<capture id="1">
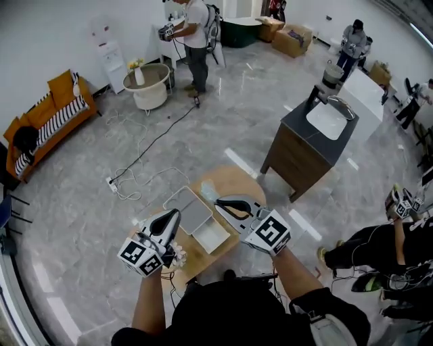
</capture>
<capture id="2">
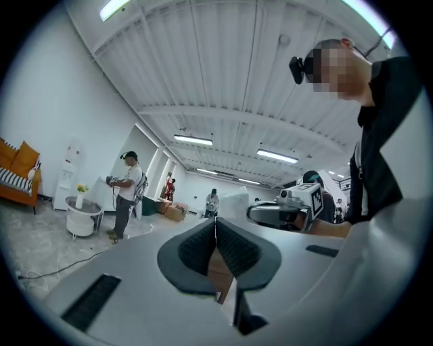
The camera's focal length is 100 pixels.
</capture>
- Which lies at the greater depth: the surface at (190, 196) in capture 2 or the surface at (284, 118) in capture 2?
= surface at (190, 196) in capture 2
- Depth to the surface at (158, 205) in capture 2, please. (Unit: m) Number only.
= 3.54
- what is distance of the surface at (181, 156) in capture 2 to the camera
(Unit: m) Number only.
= 4.85
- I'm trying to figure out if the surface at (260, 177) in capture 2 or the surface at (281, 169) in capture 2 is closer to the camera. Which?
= surface at (281, 169) in capture 2
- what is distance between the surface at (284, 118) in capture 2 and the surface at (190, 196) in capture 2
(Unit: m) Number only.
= 4.62
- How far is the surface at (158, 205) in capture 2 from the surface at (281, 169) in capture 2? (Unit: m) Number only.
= 4.92
